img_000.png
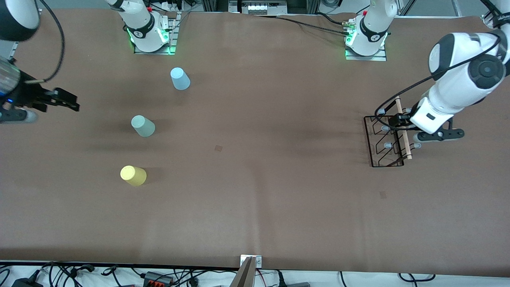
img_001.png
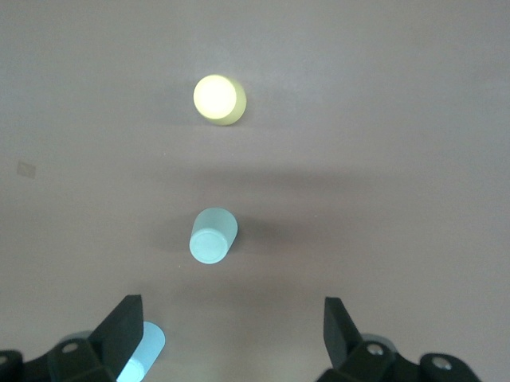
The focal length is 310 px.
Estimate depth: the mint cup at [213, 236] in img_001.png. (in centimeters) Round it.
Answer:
45 cm
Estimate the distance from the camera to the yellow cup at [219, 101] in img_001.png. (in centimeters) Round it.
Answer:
40 cm
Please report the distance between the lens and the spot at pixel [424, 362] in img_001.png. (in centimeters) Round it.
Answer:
10 cm
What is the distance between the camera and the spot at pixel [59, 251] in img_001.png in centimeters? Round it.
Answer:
54 cm
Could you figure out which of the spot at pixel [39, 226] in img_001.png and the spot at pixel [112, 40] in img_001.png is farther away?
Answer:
the spot at pixel [39, 226] in img_001.png
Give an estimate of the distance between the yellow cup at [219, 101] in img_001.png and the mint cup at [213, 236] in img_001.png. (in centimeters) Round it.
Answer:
19 cm
